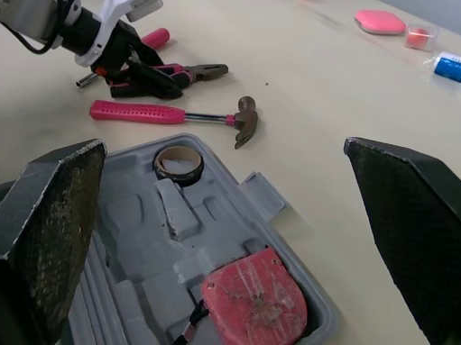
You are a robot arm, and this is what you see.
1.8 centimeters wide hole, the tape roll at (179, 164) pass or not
No
